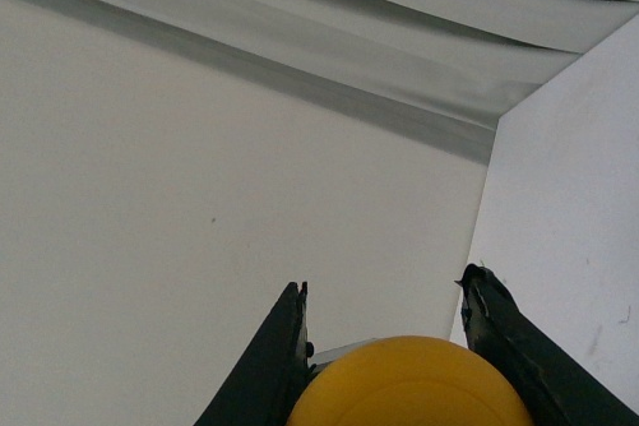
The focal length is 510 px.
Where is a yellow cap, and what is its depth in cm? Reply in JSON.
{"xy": [407, 406], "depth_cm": 6.7}
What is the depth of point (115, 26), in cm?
85.3
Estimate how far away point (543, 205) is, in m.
0.654
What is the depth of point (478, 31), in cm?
65.1
